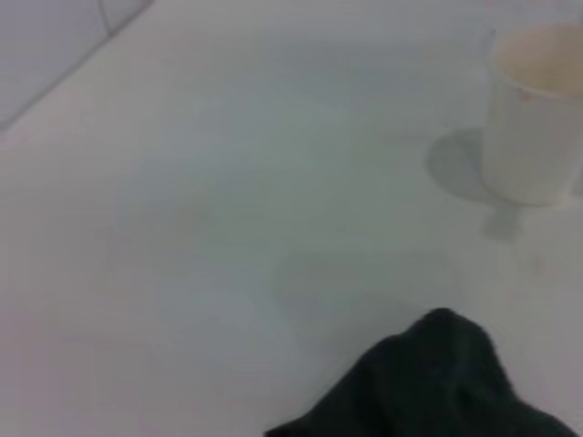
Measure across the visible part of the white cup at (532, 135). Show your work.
Actual size ≈ 9.9 cm
Edge pixels: (532, 27), (532, 204)
Size in pixels = 204 - 27 = 177 px
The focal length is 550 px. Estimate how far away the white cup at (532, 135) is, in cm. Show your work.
Distance = focal length × actual size / size in pixels = 550 × 9.9 / 177 = 30.8 cm
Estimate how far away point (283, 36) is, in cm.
50.0
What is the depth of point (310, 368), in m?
0.267
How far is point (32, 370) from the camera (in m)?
0.277
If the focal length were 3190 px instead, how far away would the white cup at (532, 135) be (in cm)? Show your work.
Distance = focal length × actual size / size in pixels = 3190 × 9.9 / 177 = 178.4 cm
